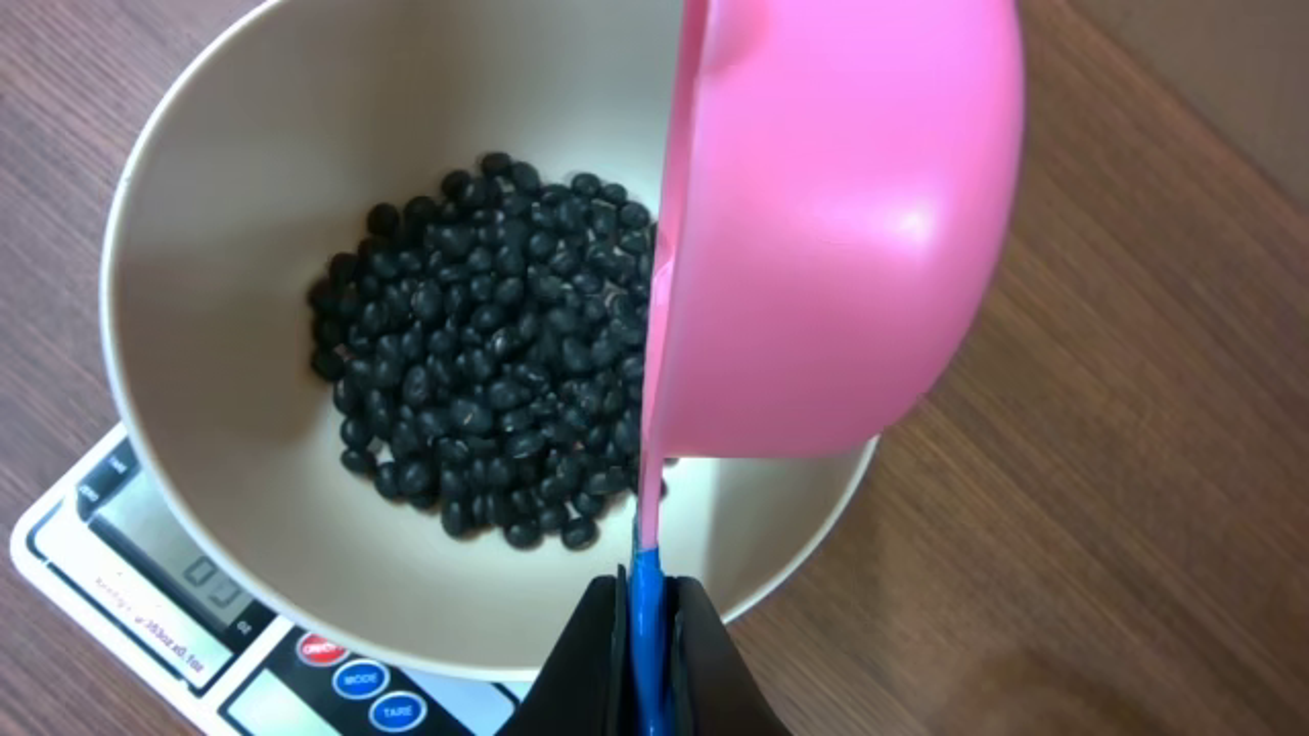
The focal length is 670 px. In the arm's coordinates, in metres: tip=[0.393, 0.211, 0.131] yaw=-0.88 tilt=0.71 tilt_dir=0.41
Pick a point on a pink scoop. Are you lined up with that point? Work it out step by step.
Pink scoop: pixel (847, 129)
Going straight down, the gripper lands at: (572, 574)
Offset right in the image ≈ 0.011 m
Offset up in the image ≈ 0.052 m
Image right, in the arm's axes = (cos(yaw), sin(yaw)) = (cos(-0.88), sin(-0.88)) = (0.637, -0.771)
Image up, in the arm's axes = (-sin(yaw), cos(yaw)) = (0.771, 0.637)
Move = offset right × image right + offset up × image up = 0.011 × (0.637, -0.771) + 0.052 × (0.771, 0.637) = (0.047, 0.025) m
Goal = tip + move = (0.393, 0.211) + (0.047, 0.025) = (0.440, 0.236) m
Distance to move = √(0.047² + 0.025²) = 0.053 m
Lined up (within 0.02 m)? 0.053 ≥ 0.02, so no
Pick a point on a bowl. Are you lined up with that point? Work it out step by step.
Bowl: pixel (352, 95)
Going straight down, the gripper lands at: (572, 574)
Offset right in the image ≈ -0.064 m
Offset up in the image ≈ 0.120 m
Image right, in the arm's axes = (cos(yaw), sin(yaw)) = (cos(-0.88), sin(-0.88)) = (0.637, -0.771)
Image up, in the arm's axes = (-sin(yaw), cos(yaw)) = (0.771, 0.637)
Move = offset right × image right + offset up × image up = -0.064 × (0.637, -0.771) + 0.120 × (0.771, 0.637) = (0.052, 0.126) m
Goal = tip + move = (0.393, 0.211) + (0.052, 0.126) = (0.445, 0.337) m
Distance to move = √(0.052² + 0.126²) = 0.136 m
Lined up (within 0.02 m)? 0.136 ≥ 0.02, so no
